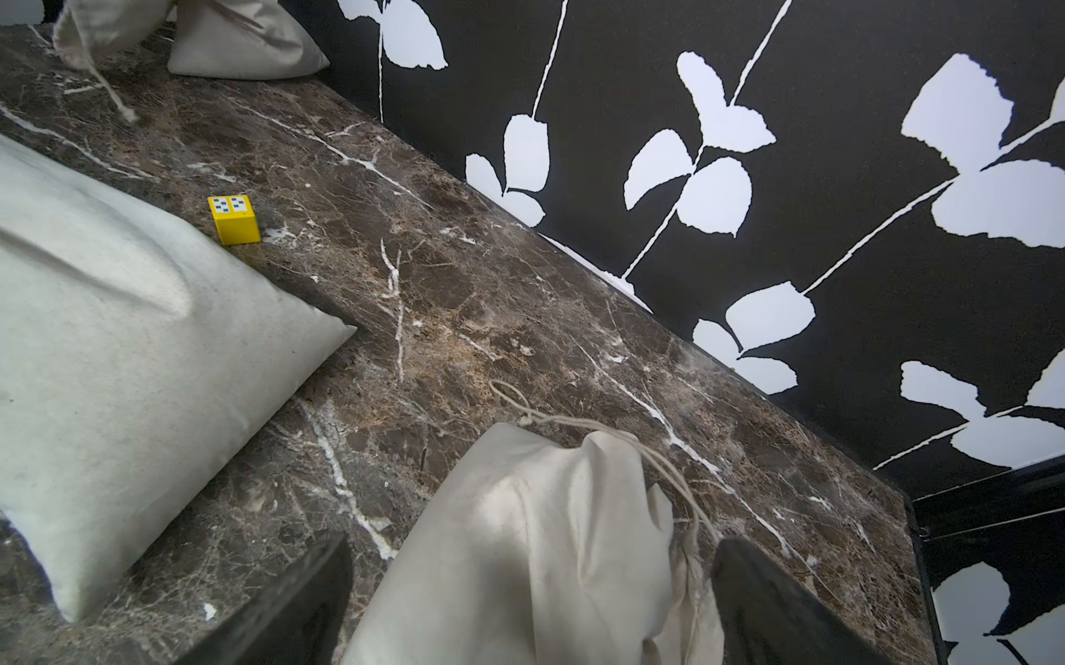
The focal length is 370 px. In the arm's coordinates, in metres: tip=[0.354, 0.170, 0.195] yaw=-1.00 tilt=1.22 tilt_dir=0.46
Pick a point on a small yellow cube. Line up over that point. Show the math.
Small yellow cube: at (231, 209)
Going straight down, the gripper lands at: (435, 641)
Gap right in the image ≈ -0.232 m
Gap up in the image ≈ 0.269 m
Image right, in the arm's axes = (cos(yaw), sin(yaw)) = (cos(-1.00), sin(-1.00)) = (0.540, -0.841)
Image up, in the arm's axes = (-sin(yaw), cos(yaw)) = (0.841, 0.540)
Move = gap right * image right + gap up * image up = -0.232 * (0.540, -0.841) + 0.269 * (0.841, 0.540) = (0.101, 0.340) m
Target = tip + move = (0.354, 0.170) + (0.101, 0.340) = (0.455, 0.510) m
Distance to move = sqrt(0.101^2 + 0.340^2) = 0.355 m
Already lined up (within 0.02 m)? 0.355 >= 0.02, so no
